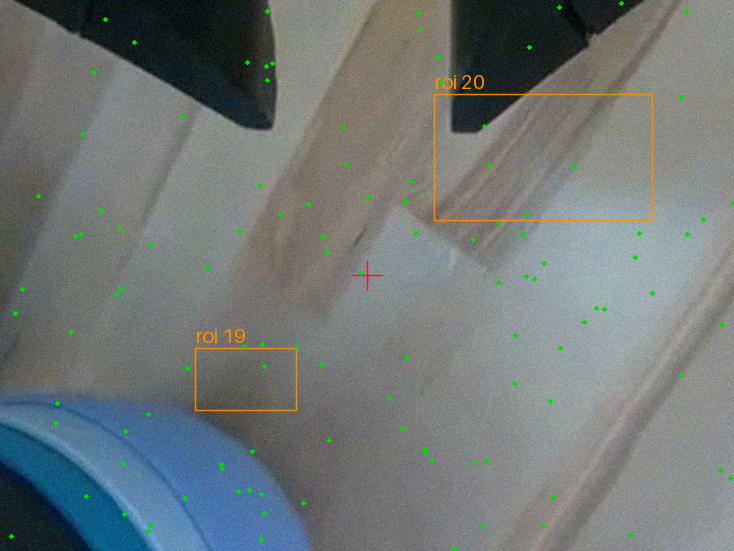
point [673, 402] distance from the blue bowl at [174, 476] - 13.4 cm
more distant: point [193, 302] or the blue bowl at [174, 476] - point [193, 302]
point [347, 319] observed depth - 25.9 cm
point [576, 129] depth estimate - 21.7 cm
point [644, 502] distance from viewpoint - 21.3 cm
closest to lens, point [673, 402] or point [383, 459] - point [673, 402]
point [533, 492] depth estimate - 23.0 cm
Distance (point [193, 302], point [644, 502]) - 17.1 cm
